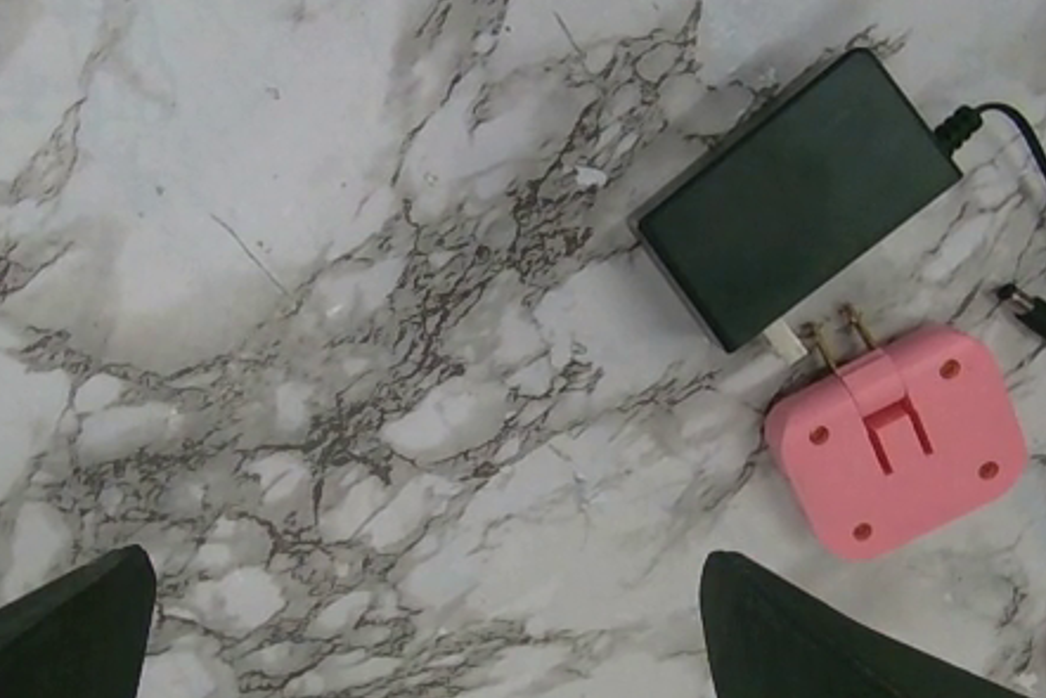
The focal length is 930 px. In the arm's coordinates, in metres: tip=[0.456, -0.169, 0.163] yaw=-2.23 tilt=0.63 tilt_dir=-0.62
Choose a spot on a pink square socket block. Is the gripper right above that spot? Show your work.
Pink square socket block: pixel (902, 441)
Spot straight below the gripper: (455, 401)
Gap right in the image: about 0.131 m
Gap up in the image: about -0.007 m
Image right, in the arm's axes = (cos(yaw), sin(yaw)) = (cos(-2.23), sin(-2.23)) = (-0.612, -0.790)
Image up, in the arm's axes = (-sin(yaw), cos(yaw)) = (0.790, -0.612)
Move = gap right * image right + gap up * image up = 0.131 * (-0.612, -0.790) + (-0.007) * (0.790, -0.612) = (-0.086, -0.099) m
New position = tip + move = (0.456, -0.169) + (-0.086, -0.099) = (0.370, -0.268) m
Length of the move = sqrt((-0.086)^2 + (-0.099)^2) = 0.131 m
Lined up (within 0.02 m)? 0.131 >= 0.02, so no
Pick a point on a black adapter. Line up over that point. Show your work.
Black adapter: pixel (834, 162)
Spot straight below the gripper: (455, 401)
Gap right in the image: about 0.098 m
Gap up in the image: about 0.070 m
Image right, in the arm's axes = (cos(yaw), sin(yaw)) = (cos(-2.23), sin(-2.23)) = (-0.612, -0.790)
Image up, in the arm's axes = (-sin(yaw), cos(yaw)) = (0.790, -0.612)
Move = gap right * image right + gap up * image up = 0.098 * (-0.612, -0.790) + 0.070 * (0.790, -0.612) = (-0.005, -0.120) m
New position = tip + move = (0.456, -0.169) + (-0.005, -0.120) = (0.451, -0.289) m
Length of the move = sqrt((-0.005)^2 + (-0.120)^2) = 0.120 m
Already lined up (within 0.02 m)? 0.120 >= 0.02, so no
